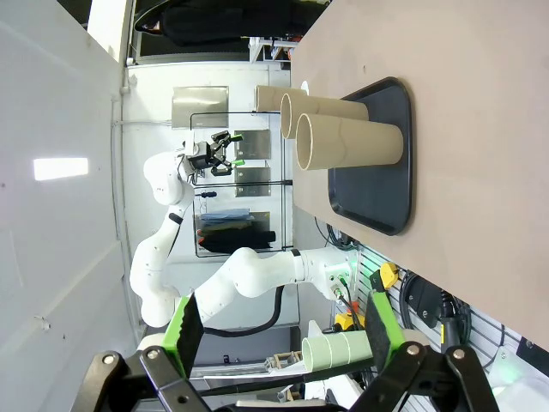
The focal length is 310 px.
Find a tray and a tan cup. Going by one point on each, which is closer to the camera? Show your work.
Tray: pixel (371, 195), depth ≈ 57.6 cm
Tan cup: pixel (330, 142), depth ≈ 42.4 cm
Comparison: 42.4 < 57.6
Closer: tan cup
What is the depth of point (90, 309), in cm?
277.2
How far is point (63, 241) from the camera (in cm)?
237.4
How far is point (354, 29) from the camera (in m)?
0.568
